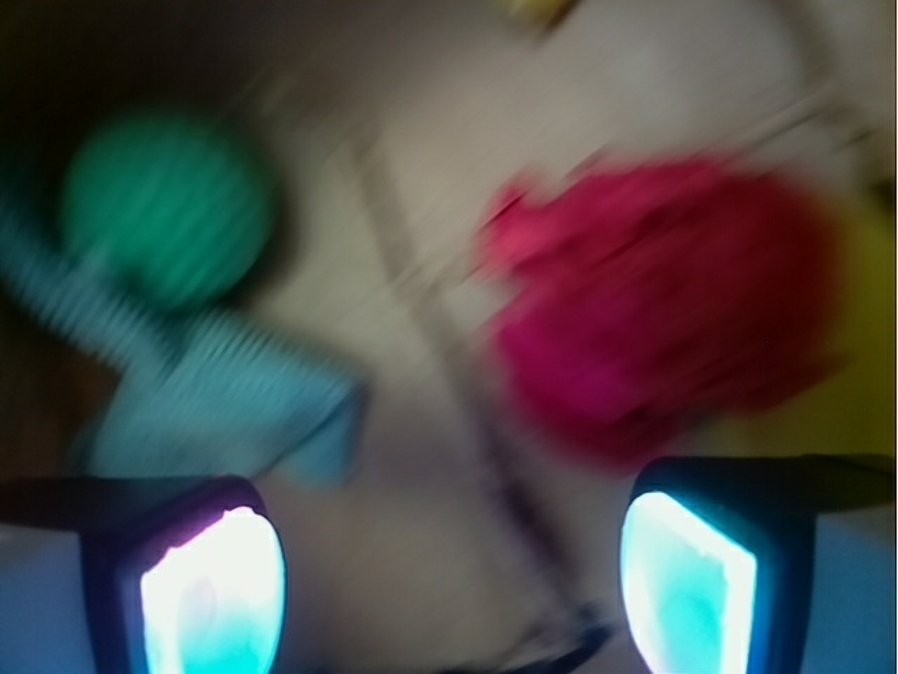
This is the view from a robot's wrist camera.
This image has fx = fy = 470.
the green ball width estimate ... 4.3 centimetres.
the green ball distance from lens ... 9.2 centimetres.
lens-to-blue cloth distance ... 10.3 centimetres.
